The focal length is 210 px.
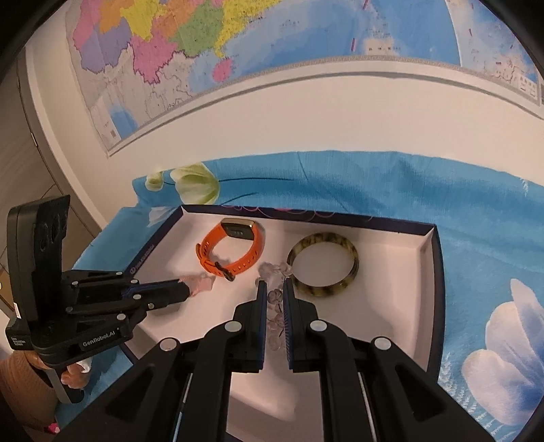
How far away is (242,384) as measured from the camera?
120 millimetres

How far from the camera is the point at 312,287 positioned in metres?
0.152

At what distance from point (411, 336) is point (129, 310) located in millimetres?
203

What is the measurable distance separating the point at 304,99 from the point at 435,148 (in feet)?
0.530

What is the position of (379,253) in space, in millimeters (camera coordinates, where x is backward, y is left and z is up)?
(-162, -91, -15)

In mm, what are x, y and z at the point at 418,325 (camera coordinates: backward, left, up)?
(-112, -103, -64)

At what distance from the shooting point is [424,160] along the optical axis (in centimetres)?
17.5

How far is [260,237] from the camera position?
0.662 ft

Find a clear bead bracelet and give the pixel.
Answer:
[274,299]

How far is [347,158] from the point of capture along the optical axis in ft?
0.712

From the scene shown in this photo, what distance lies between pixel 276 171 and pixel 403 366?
0.249 meters

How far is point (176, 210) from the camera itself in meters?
0.263

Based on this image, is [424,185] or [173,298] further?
[424,185]

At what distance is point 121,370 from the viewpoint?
139 millimetres

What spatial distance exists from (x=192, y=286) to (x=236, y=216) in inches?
3.60

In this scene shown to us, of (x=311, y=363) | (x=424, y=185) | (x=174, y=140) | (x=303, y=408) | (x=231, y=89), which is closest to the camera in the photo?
(x=311, y=363)

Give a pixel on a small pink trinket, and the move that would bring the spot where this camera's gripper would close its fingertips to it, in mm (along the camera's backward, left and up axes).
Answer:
(201, 283), offset (-62, 71, -10)

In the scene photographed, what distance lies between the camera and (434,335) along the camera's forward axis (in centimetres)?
8.7

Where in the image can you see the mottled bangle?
[323, 267]

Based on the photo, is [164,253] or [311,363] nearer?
[311,363]
